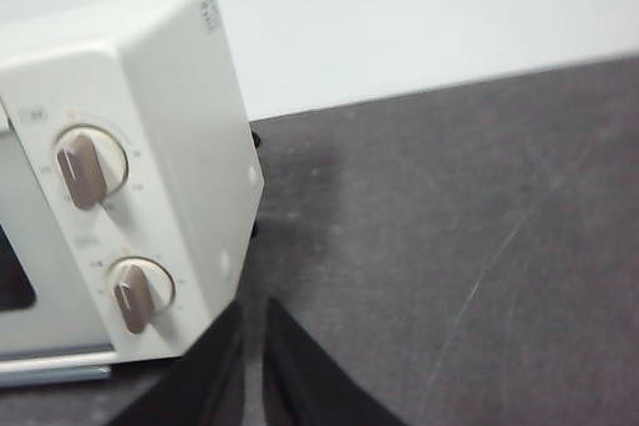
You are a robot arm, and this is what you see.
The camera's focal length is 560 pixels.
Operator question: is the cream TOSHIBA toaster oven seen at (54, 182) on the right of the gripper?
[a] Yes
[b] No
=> b
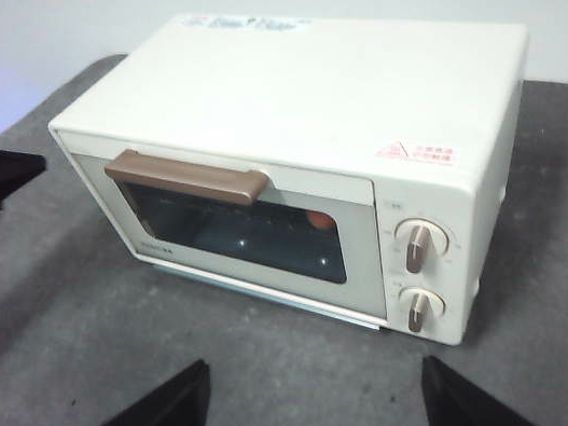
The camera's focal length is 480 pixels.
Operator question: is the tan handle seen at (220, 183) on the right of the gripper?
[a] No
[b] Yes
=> a
